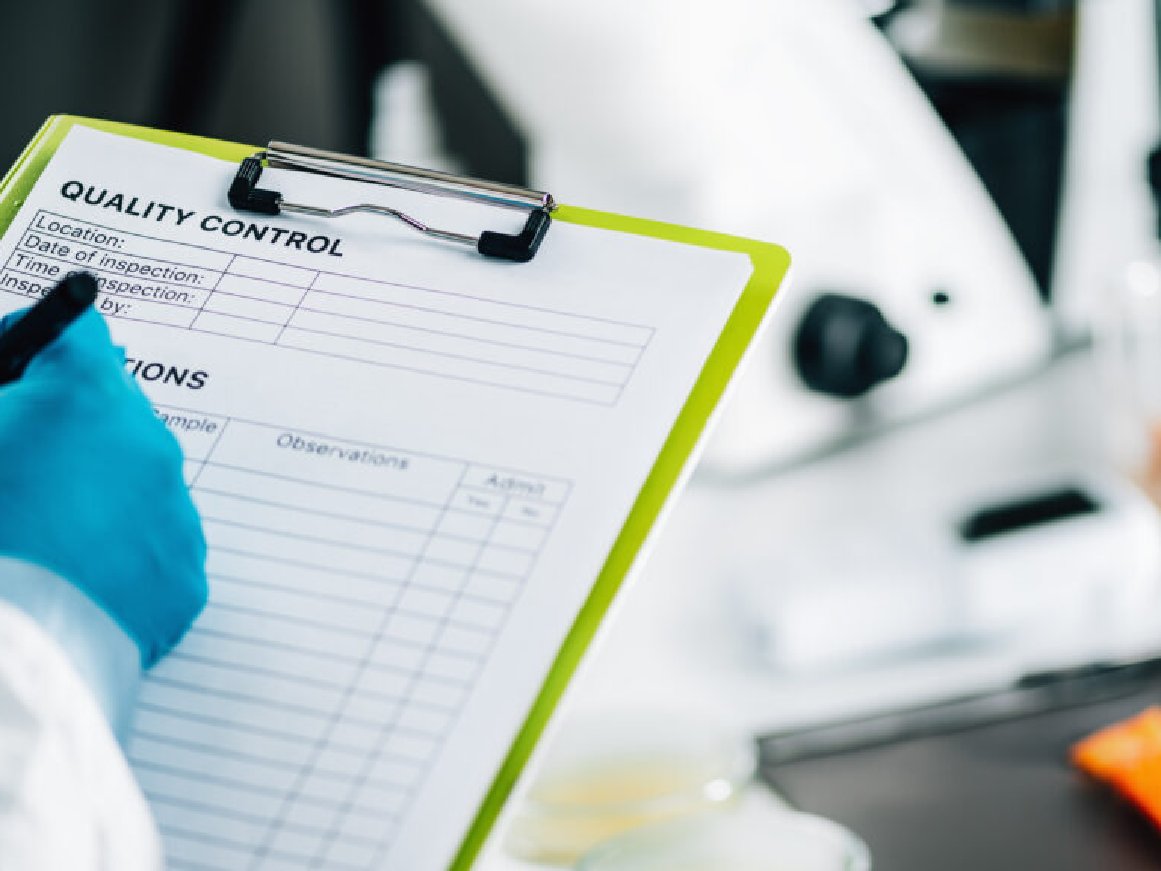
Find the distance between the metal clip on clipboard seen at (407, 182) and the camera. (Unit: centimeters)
67.5 cm.
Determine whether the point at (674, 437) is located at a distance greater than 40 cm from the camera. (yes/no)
Yes.
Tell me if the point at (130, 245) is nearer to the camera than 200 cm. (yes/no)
Yes.
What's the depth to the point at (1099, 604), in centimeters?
93.9 cm.
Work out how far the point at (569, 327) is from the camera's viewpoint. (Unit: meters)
0.652 m.
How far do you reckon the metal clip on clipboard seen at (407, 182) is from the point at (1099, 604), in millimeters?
382 mm.
